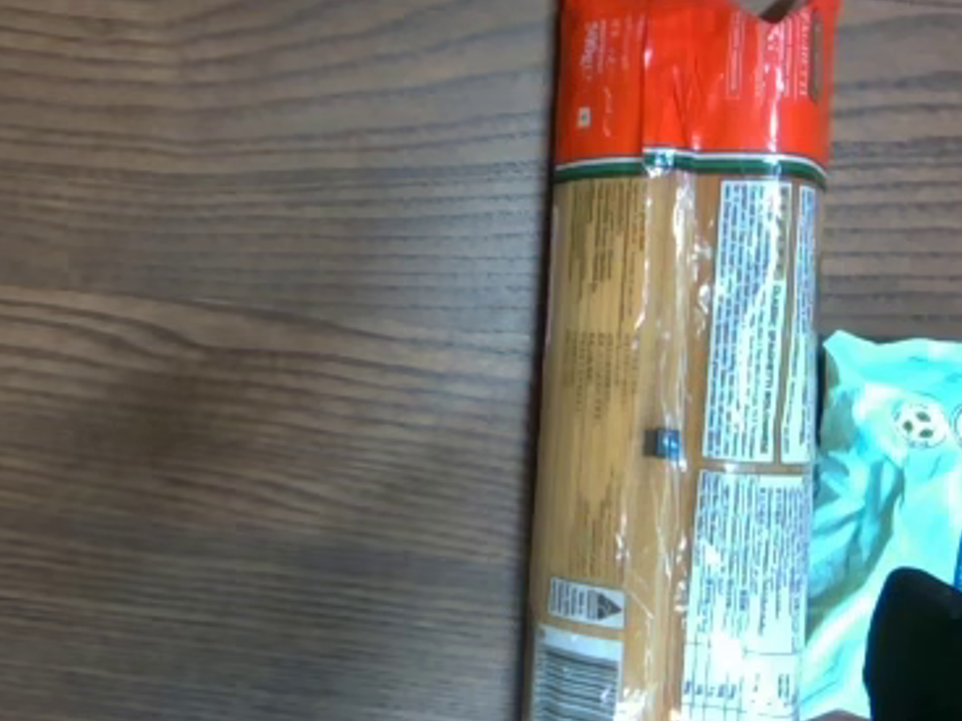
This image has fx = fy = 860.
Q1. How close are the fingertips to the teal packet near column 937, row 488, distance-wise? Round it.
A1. Around 8 in, I'd say.

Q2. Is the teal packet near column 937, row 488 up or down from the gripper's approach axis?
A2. It's down in the gripper's frame.

